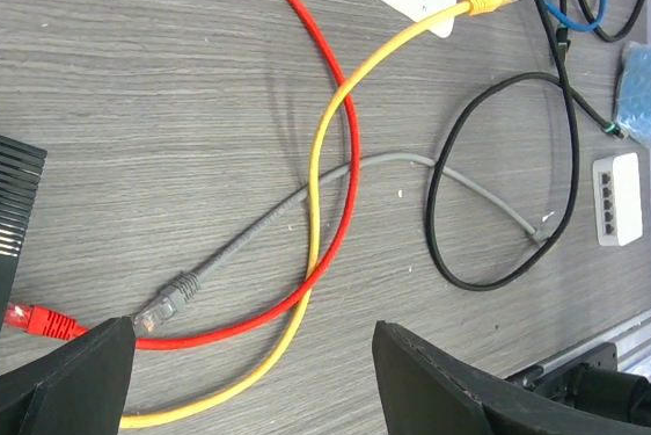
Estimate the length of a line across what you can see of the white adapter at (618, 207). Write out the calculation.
Physical span ≈ 10.4 cm
Edge pixels: (614, 156), (621, 244)
Span in the image = √((621 − 614)² + (244 − 156)²) = 88 px
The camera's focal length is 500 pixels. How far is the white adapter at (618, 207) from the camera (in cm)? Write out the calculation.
Distance from the camera = focal length × physical span ÷ span in the image = 500 × 10.4 ÷ 88 = 59.1 cm
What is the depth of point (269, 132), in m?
0.328
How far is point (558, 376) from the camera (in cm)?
53.9
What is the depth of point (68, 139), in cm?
25.9
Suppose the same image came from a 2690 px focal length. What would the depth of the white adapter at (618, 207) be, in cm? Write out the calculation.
Distance from the camera = focal length × physical span ÷ span in the image = 2690 × 10.4 ÷ 88 = 317.9 cm
